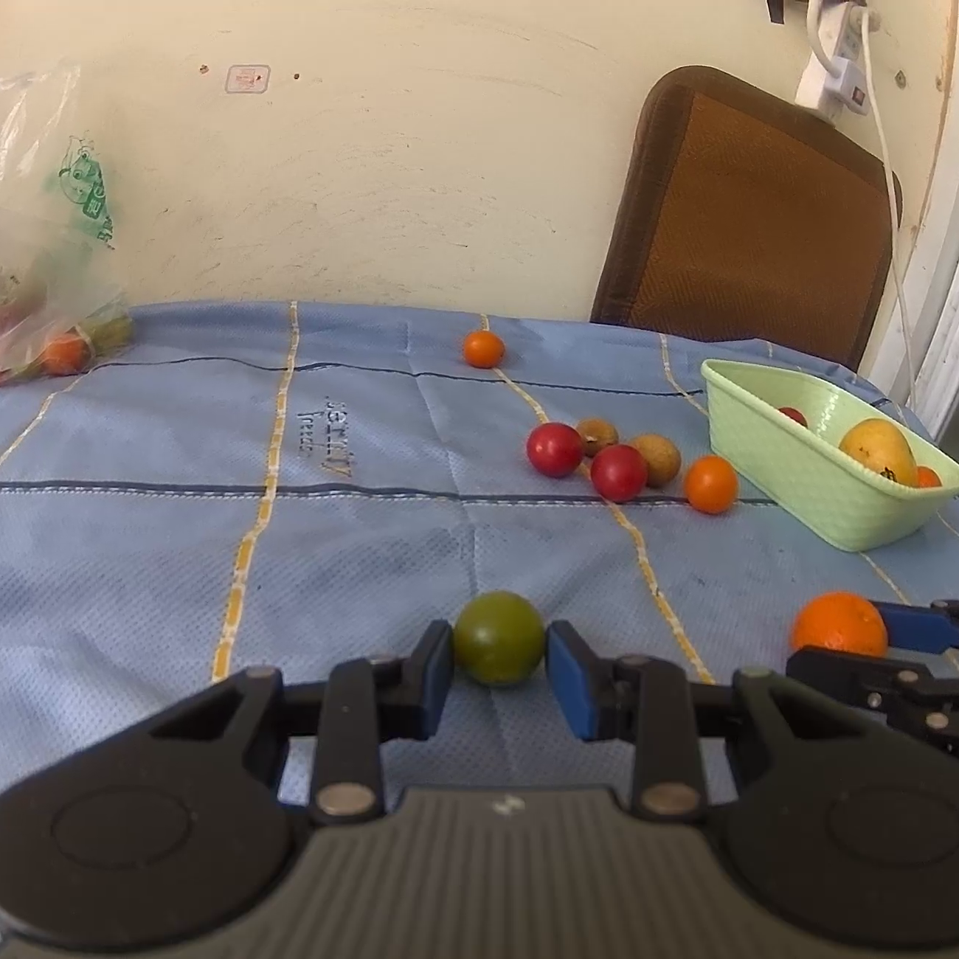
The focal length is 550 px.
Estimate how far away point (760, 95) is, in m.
0.356
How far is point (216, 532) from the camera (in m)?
0.191
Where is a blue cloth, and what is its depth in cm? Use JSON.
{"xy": [70, 604], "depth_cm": 14.2}
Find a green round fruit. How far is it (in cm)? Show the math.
Position in the image: (500, 627)
Opposite edges: (499, 591), (499, 685)
Size in pixels = 685 − 591 = 94 px
Physical size ≈ 2.7 cm
Distance from the camera = focal length × physical size ÷ size in pixels = 550 × 2.7 ÷ 94 = 15.8 cm
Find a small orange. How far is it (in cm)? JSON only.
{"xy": [836, 620], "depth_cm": 17.5}
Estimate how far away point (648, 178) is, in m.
0.398
